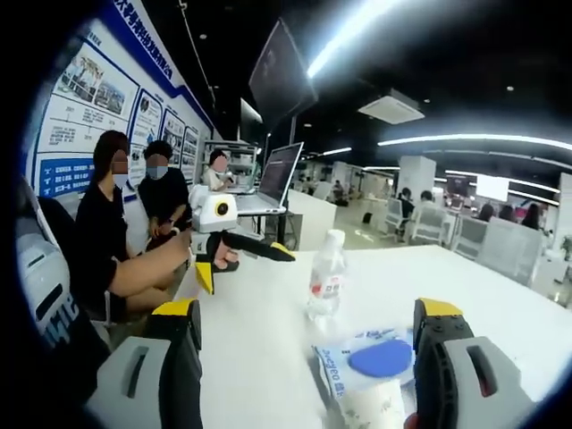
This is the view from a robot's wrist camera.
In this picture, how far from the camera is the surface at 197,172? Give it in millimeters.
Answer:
Roughly 4046 mm.
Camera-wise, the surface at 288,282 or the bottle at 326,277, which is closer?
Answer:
The bottle at 326,277, by the look of it.
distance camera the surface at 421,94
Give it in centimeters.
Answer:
Roughly 214.6 cm from the viewpoint.
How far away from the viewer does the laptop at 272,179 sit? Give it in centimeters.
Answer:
About 78.4 cm from the camera.
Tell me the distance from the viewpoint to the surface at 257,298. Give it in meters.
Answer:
About 0.380 m from the camera.
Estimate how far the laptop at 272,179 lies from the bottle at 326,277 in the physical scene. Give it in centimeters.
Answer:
Best guess: 58.0 cm.
